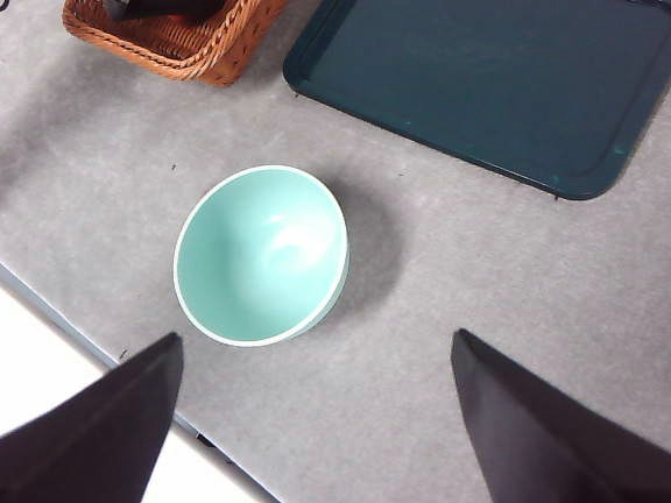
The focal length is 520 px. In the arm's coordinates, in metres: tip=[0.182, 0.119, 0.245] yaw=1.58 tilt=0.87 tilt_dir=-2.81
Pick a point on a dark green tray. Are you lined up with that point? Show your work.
Dark green tray: pixel (529, 71)
Spot straight below the gripper: (450, 424)
Gap right in the image ≈ 0.080 m
Gap up in the image ≈ 0.230 m
Image right, in the arm's axes = (cos(yaw), sin(yaw)) = (cos(1.58), sin(1.58)) = (-0.009, 1.000)
Image up, in the arm's axes = (-sin(yaw), cos(yaw)) = (-1.000, -0.009)
Move = gap right × image right + gap up × image up = 0.080 × (-0.009, 1.000) + 0.230 × (-1.000, -0.009) = (-0.231, 0.078) m
Goal = tip + move = (0.182, 0.119) + (-0.231, 0.078) = (-0.049, 0.197) m
Distance to move = √((-0.231)² + 0.078²) = 0.244 m
Lined up (within 0.02 m)? 0.244 ≥ 0.02, so no
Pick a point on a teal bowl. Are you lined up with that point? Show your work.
Teal bowl: pixel (262, 249)
Spot straight below the gripper: (450, 424)
Gap right in the image ≈ -0.122 m
Gap up in the image ≈ 0.122 m
Image right, in the arm's axes = (cos(yaw), sin(yaw)) = (cos(1.58), sin(1.58)) = (-0.009, 1.000)
Image up, in the arm's axes = (-sin(yaw), cos(yaw)) = (-1.000, -0.009)
Move = gap right × image right + gap up × image up = -0.122 × (-0.009, 1.000) + 0.122 × (-1.000, -0.009) = (-0.121, -0.123) m
Goal = tip + move = (0.182, 0.119) + (-0.121, -0.123) = (0.061, -0.004) m
Distance to move = √((-0.121)² + (-0.123)²) = 0.173 m
Lined up (within 0.02 m)? 0.173 ≥ 0.02, so no
